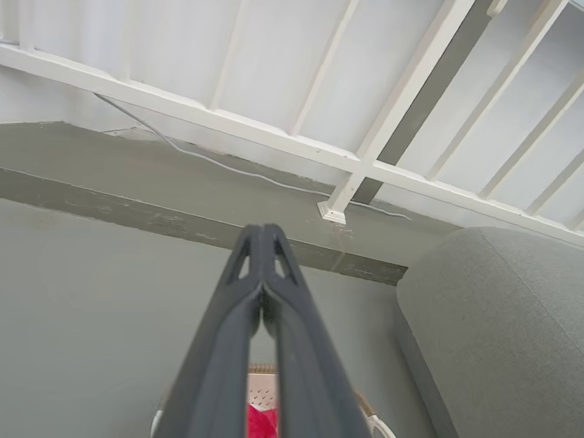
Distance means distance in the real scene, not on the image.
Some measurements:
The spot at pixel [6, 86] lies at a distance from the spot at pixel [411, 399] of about 103 centimetres.
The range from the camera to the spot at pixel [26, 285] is 51 centimetres.
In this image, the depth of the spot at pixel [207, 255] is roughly 74 centimetres.
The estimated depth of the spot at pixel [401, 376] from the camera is 71 centimetres.
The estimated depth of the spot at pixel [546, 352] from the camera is 47 centimetres.
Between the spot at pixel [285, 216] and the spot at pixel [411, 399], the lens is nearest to the spot at pixel [411, 399].
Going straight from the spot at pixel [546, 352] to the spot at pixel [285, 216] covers 55 centimetres.
